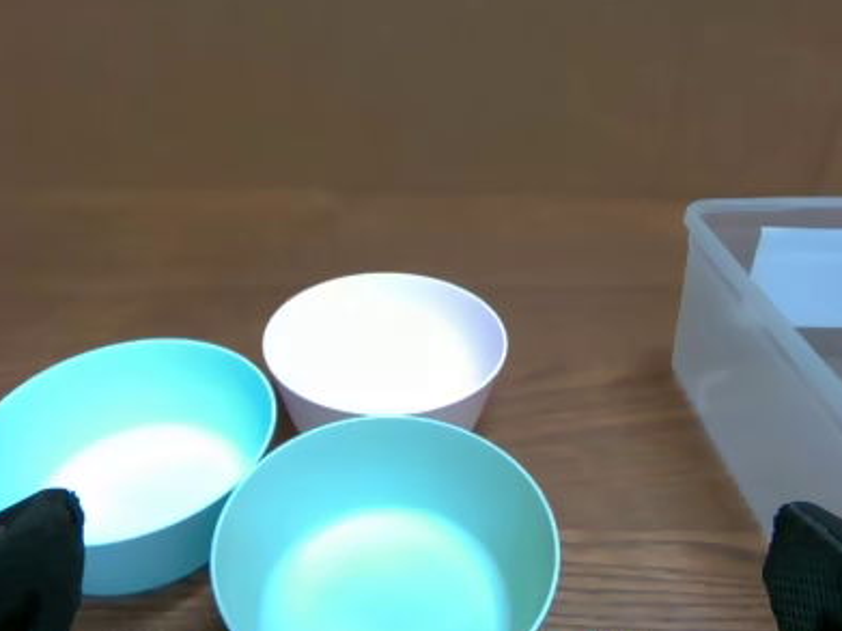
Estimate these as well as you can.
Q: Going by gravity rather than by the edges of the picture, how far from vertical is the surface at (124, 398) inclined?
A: 20°
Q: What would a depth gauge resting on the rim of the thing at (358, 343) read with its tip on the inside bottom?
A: 4.7 centimeters
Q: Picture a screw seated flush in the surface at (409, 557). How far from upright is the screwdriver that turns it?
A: 4°
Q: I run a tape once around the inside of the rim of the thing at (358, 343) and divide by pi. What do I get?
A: 11.4 centimeters
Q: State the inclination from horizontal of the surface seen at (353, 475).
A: 72°
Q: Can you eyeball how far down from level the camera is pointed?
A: 33°
